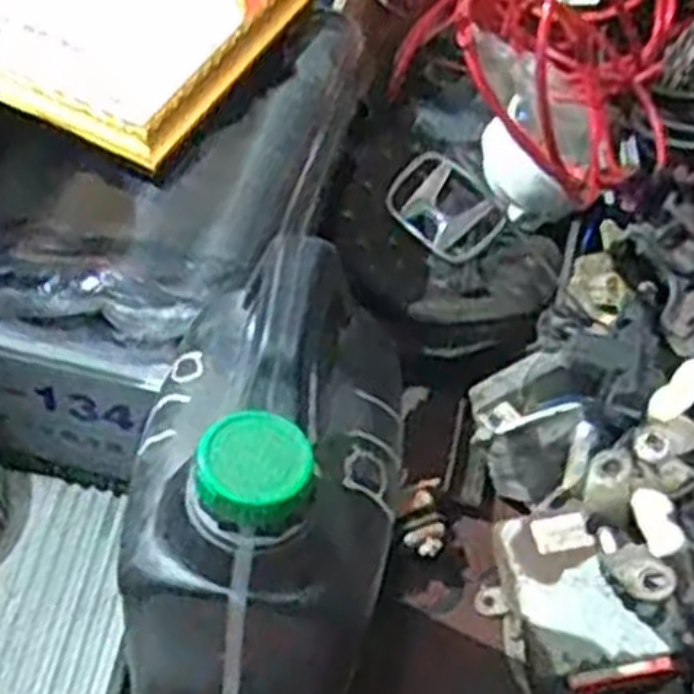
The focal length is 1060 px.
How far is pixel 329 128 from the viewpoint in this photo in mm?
779

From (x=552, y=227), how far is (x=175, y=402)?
1.628 feet

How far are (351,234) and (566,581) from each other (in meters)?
0.301

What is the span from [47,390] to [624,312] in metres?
0.413

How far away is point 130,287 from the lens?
0.616 meters

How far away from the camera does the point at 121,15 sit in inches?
29.49

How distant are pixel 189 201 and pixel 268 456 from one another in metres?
0.300

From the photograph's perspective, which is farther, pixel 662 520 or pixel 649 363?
pixel 649 363

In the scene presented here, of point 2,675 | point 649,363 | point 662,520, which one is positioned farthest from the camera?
point 649,363

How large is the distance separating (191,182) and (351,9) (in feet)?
1.063

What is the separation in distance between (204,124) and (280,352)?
298 millimetres

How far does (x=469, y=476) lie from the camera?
0.779 metres

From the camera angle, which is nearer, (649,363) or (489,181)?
(649,363)

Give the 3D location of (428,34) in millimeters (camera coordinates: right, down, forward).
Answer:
(61, -243, 873)

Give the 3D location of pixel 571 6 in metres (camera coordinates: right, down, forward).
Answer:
(0.173, -0.265, 0.888)

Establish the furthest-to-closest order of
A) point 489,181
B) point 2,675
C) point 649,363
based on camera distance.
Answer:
point 489,181, point 649,363, point 2,675

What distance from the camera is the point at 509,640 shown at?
2.355ft

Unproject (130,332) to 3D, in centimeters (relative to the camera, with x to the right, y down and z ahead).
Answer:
(-13.0, -0.8, 62.8)

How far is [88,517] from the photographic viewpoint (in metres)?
0.679

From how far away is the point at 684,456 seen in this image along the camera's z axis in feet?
2.295

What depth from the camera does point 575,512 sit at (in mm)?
703

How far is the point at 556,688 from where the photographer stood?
670 mm
